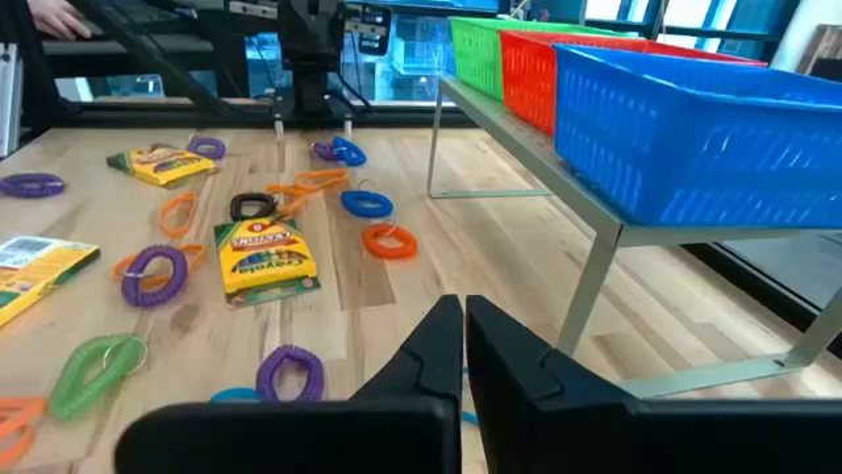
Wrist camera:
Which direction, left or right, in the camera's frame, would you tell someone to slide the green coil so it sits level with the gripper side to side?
Right
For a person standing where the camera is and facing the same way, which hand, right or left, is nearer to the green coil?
Left
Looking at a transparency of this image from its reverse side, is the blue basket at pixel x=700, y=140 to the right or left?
Left
